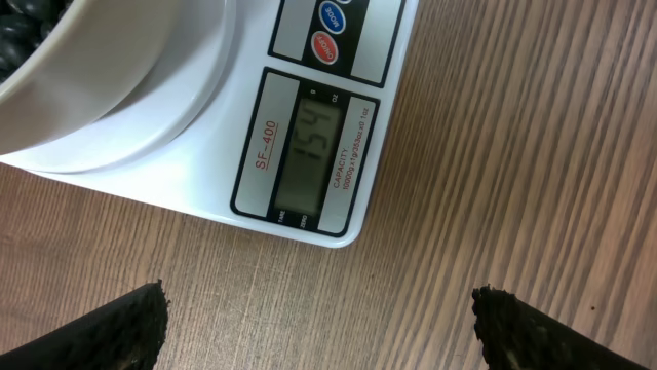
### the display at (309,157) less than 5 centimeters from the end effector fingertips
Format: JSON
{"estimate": false}

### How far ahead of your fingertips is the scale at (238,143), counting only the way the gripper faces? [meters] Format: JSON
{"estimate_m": 0.073}

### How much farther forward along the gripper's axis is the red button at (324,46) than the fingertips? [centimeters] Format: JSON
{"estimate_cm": 9.4}

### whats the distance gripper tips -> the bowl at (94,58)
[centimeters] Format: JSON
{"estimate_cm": 8.7}

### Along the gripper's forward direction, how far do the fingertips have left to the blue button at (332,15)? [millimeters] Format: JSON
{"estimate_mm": 100}

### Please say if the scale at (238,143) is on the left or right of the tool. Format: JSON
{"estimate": "left"}

